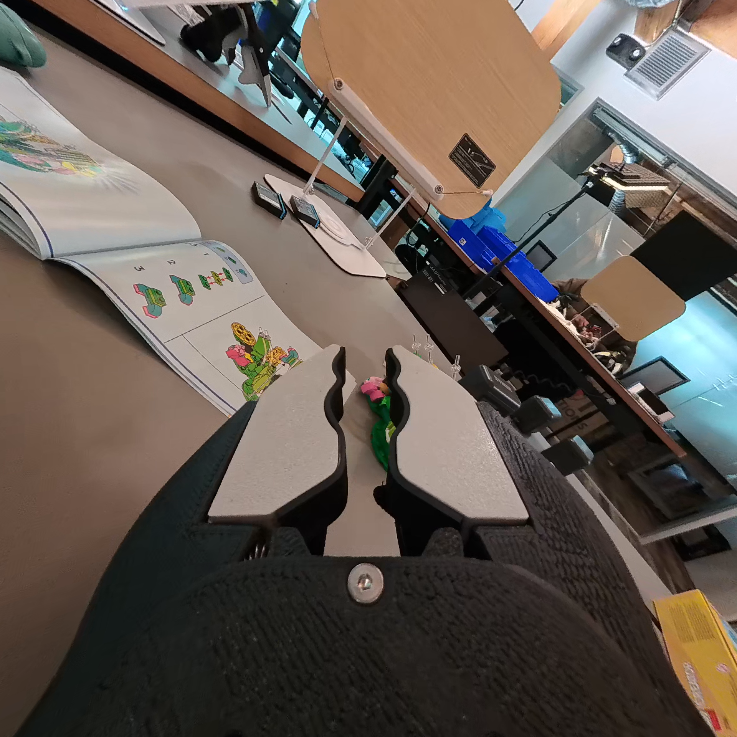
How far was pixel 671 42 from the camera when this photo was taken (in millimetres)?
2688

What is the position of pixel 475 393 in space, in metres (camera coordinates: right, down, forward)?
(0.142, 0.033, 0.412)

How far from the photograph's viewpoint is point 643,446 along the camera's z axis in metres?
3.568

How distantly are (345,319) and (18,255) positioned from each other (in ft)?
0.857

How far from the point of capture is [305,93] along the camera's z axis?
89.55 inches

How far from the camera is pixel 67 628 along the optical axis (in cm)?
10.2

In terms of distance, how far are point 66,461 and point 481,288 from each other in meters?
1.780

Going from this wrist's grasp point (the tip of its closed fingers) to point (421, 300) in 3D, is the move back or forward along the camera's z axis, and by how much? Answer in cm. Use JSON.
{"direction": "forward", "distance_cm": 51.6}

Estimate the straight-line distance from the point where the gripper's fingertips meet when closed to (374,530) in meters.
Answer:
0.133

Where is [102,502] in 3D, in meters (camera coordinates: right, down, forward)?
(-0.109, 0.055, 0.127)

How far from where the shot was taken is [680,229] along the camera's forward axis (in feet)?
3.789

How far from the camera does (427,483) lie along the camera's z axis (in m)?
0.070

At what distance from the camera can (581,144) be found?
3250 millimetres

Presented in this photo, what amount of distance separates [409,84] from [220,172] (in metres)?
0.288

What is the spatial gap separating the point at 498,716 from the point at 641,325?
177.5 centimetres

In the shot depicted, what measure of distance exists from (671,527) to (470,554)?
444.1 cm

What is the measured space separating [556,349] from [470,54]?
1.390 meters

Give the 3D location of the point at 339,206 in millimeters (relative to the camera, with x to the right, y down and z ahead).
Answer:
(-65, -368, 703)

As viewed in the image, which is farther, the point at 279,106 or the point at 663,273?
the point at 663,273

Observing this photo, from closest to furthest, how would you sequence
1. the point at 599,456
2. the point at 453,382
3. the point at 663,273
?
the point at 453,382 → the point at 663,273 → the point at 599,456

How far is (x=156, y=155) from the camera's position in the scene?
1.061 ft

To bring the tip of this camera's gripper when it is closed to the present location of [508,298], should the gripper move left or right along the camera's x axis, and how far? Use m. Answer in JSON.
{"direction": "right", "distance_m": 0.745}

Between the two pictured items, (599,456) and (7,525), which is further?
(599,456)

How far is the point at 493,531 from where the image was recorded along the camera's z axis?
61mm

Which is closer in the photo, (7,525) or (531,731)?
(531,731)

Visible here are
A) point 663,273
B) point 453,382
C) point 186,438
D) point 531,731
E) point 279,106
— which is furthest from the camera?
point 663,273

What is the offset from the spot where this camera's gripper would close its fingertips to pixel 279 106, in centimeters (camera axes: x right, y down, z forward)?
(-21.5, -62.8, 60.6)
